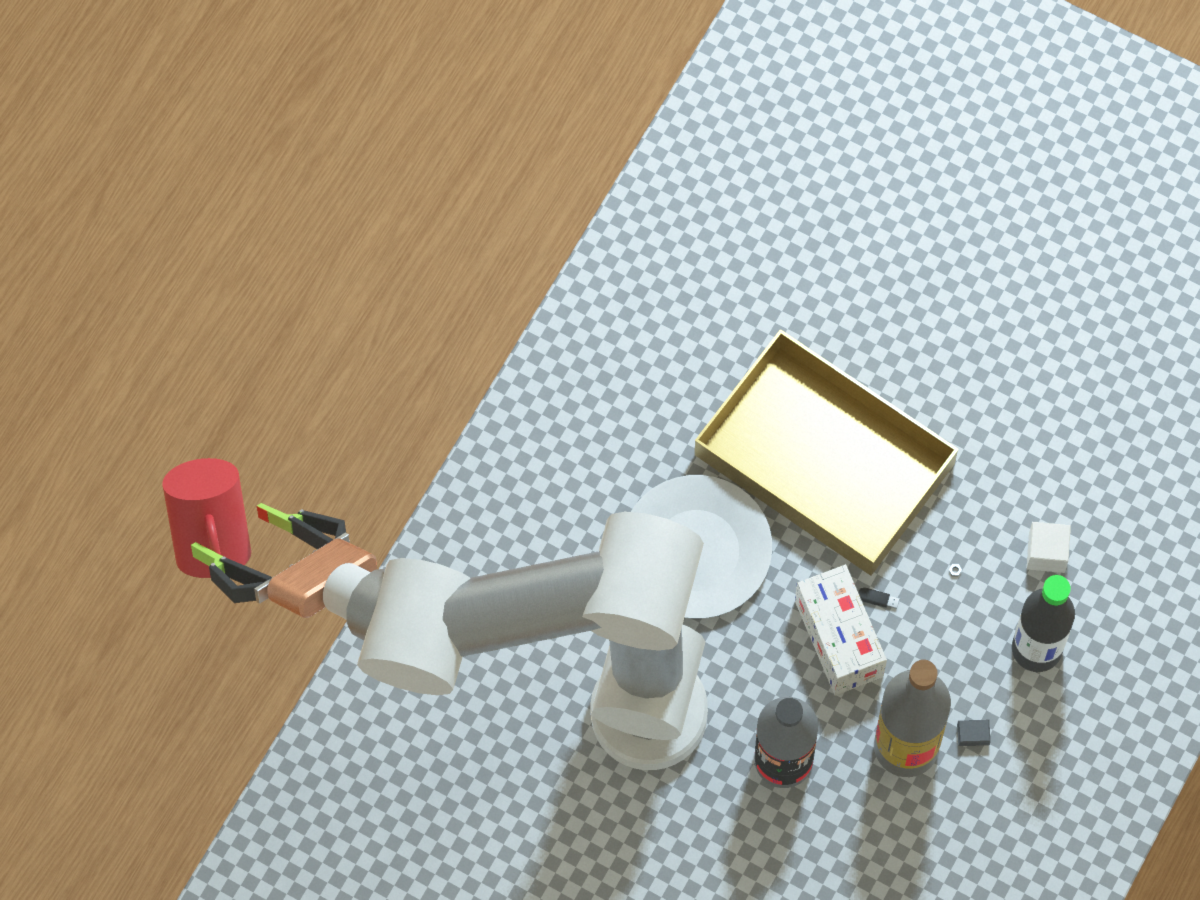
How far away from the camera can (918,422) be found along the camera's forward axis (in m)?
4.259

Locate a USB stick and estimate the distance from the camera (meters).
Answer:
(878, 598), 4.231 meters

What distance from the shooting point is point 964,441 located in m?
4.305

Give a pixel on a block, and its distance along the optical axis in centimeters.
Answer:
(973, 732), 416.4 centimeters

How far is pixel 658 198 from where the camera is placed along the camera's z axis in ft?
14.502

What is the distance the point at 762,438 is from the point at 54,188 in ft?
4.844

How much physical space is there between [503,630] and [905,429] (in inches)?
30.80

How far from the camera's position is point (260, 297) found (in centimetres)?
525.9

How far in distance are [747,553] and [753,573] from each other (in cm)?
2.8

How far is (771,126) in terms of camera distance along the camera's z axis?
445.1 cm

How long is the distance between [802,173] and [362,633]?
989mm

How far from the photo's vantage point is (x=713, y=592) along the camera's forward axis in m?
4.239

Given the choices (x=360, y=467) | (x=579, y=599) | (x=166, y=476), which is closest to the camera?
(x=579, y=599)

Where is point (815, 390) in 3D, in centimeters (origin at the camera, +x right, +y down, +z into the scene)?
(26.0, -7.2, 432.7)

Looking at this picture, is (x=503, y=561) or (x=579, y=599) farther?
(x=503, y=561)

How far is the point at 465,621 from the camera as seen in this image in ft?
12.154

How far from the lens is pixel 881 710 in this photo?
4030 millimetres

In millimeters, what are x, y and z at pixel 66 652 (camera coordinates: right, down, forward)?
(-754, 286, 5080)

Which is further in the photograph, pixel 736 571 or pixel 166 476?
pixel 736 571
